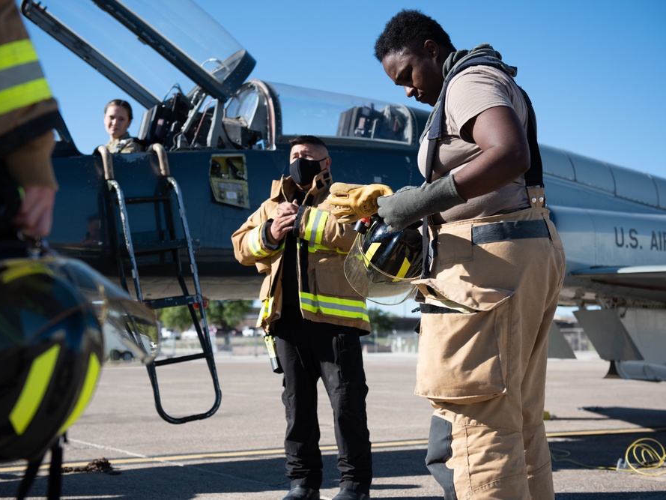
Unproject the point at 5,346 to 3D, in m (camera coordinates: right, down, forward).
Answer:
(-0.58, 0.17, 1.28)

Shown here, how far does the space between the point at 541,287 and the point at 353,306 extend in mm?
1466

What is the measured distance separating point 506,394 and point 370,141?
4.16 meters

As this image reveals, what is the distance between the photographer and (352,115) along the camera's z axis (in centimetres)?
632

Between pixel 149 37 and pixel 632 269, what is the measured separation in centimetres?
556

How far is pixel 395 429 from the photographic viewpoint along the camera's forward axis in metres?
6.90

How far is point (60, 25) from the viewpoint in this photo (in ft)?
18.4

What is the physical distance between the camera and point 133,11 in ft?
17.0

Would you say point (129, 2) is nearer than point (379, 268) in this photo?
No

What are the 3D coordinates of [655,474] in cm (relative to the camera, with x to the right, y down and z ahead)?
(203, 141, 459)

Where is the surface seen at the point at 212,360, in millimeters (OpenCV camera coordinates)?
(-683, 628, 4096)

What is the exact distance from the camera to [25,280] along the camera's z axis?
4.32 feet

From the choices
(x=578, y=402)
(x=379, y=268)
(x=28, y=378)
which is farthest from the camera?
(x=578, y=402)

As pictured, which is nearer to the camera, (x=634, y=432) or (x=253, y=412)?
(x=634, y=432)

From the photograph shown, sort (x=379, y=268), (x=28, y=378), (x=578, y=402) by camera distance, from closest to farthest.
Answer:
(x=28, y=378), (x=379, y=268), (x=578, y=402)

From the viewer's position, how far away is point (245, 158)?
5.40 m

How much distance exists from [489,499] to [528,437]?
0.34m

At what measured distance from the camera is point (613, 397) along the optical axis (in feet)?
38.2

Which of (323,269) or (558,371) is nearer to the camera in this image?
(323,269)

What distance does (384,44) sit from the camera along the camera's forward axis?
2.62m

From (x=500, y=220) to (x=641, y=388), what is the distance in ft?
44.0

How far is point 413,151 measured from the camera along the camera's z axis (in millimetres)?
6292

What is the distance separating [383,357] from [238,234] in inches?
1415
